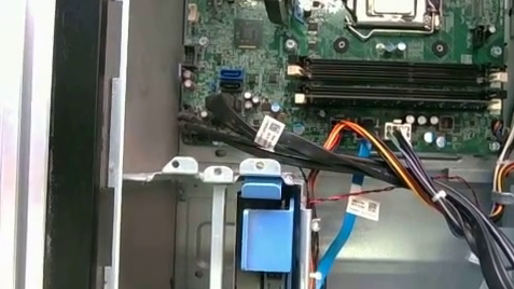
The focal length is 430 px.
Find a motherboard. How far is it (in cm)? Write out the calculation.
Pixel: (339, 7)
Edges: (185, 20), (503, 25)
Apparent size = √((503 − 185)² + (25 − 20)²) = 318 px
Actual size ≈ 24.1 cm
Depth = focal length × actual size ÷ apparent size = 430 × 24.1 ÷ 318 = 32.6 cm
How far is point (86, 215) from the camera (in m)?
0.165
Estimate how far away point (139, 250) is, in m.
0.253
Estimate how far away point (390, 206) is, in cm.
34.0
